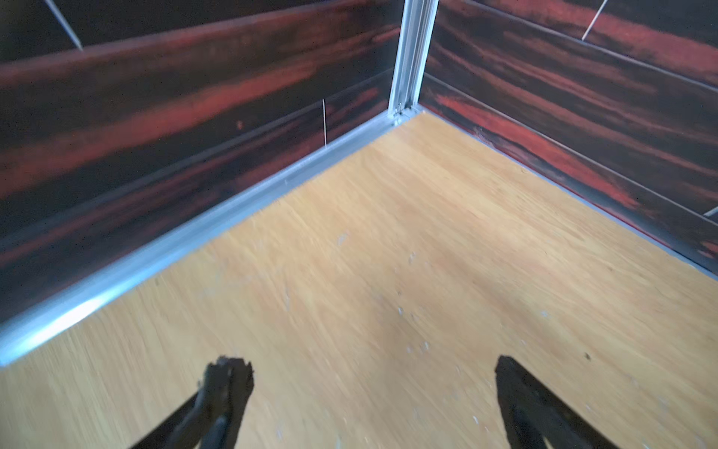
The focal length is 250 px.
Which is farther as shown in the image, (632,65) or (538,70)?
(538,70)

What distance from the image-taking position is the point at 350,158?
0.385 m

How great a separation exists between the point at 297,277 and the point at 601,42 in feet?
1.338

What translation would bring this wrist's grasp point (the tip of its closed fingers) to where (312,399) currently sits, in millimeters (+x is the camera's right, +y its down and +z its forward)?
(-46, 83, 114)

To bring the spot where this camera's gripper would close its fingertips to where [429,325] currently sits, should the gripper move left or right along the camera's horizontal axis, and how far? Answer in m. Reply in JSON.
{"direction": "right", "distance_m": 0.062}

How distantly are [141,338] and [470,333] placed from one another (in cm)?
30.7

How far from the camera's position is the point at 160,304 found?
9.67 inches

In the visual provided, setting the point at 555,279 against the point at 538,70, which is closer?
the point at 555,279

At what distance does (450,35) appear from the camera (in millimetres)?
374

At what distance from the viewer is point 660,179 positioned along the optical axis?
0.983 feet

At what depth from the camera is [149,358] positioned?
21.9 cm

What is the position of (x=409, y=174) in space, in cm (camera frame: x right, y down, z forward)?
(6.2, -7.4, 37.5)

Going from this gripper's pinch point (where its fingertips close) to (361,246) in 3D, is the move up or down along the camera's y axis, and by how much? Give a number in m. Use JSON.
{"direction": "up", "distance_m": 0.029}

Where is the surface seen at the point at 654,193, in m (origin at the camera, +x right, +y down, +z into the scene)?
(0.354, -0.040, 0.309)

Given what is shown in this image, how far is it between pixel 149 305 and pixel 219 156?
6.97 inches

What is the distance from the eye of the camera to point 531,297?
275 millimetres

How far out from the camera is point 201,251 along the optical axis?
0.280 metres

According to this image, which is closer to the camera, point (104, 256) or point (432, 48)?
point (104, 256)

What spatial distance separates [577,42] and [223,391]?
43.1cm

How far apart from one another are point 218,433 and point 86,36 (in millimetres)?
279

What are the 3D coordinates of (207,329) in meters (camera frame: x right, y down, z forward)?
(-0.150, 0.089, 0.235)

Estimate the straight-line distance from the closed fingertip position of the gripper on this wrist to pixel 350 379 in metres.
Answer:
0.145

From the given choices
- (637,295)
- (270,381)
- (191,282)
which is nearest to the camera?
(270,381)

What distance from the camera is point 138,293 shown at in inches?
9.83

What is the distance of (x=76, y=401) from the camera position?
0.654 ft

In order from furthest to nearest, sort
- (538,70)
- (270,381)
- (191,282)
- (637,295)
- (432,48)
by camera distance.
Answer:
(432,48) → (538,70) → (637,295) → (191,282) → (270,381)

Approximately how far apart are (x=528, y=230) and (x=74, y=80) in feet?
1.555
